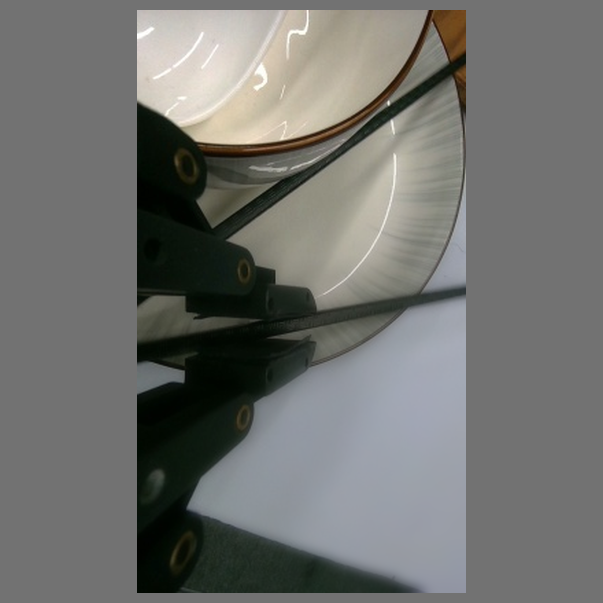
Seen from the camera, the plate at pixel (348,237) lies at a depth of 13.7 cm.
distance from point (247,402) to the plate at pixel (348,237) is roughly 9.1 cm
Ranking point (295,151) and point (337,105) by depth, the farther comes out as point (337,105).
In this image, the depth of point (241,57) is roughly 9.5 cm.
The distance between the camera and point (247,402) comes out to 7.2 cm.
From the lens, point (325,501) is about 14.7 cm away.
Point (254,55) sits 9.4 cm from the camera.
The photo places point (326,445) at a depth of 14.7 cm.
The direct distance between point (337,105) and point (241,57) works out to 3.4 cm.
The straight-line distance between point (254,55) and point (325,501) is 18.7 cm.
